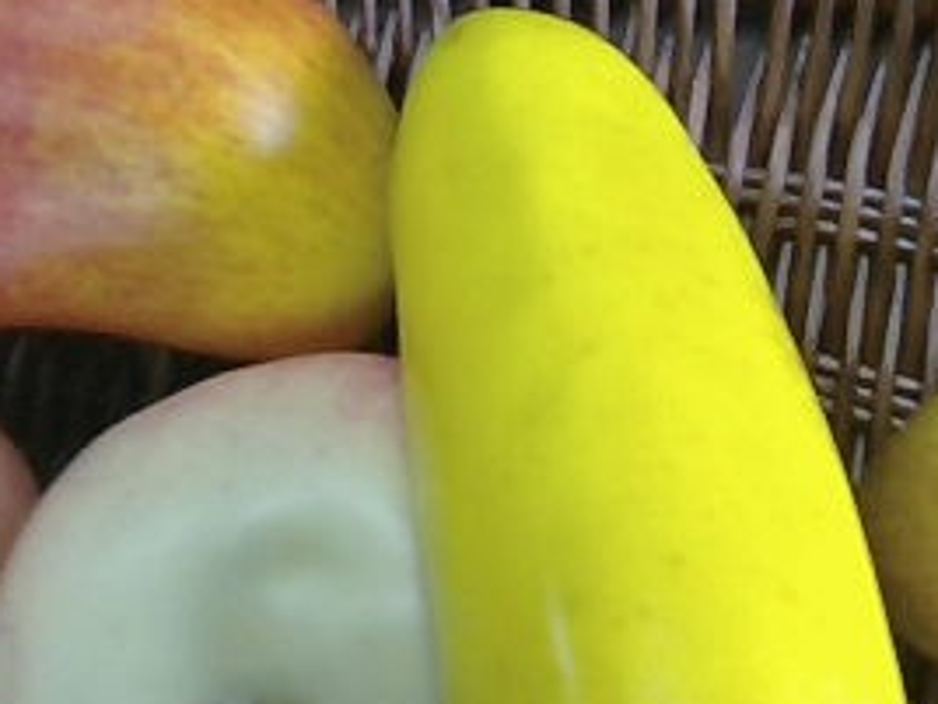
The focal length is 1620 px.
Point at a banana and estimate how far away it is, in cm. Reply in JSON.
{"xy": [628, 551], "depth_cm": 12.2}
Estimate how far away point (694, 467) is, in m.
0.127
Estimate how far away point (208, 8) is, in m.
0.186
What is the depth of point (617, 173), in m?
0.154
